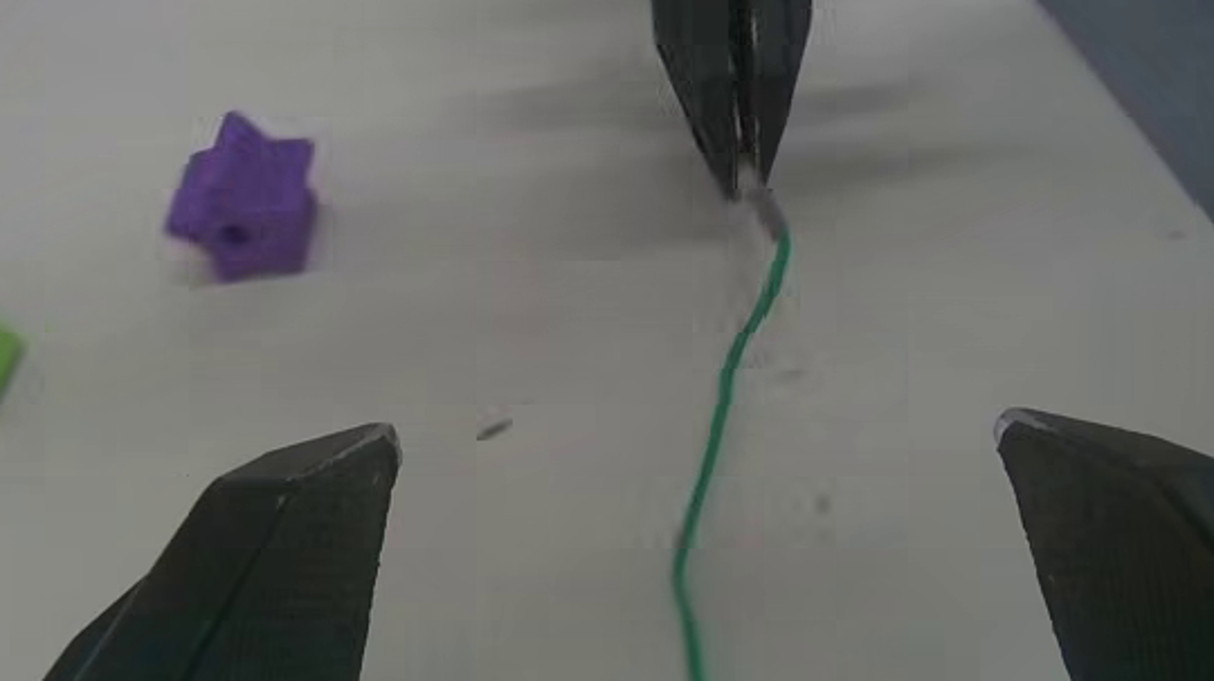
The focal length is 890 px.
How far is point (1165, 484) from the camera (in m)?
0.073
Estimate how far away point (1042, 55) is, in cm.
25.6
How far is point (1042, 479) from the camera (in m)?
0.093
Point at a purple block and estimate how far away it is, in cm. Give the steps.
Location: (243, 205)
Opposite edges: (220, 279), (273, 140)
Size in pixels = sqrt((273 - 220)**2 + (279 - 140)**2) = 149 px
Physical size ~ 3.8 cm
Depth = focal length * physical size / size in pixels = 890 * 3.8 / 149 = 22.7 cm
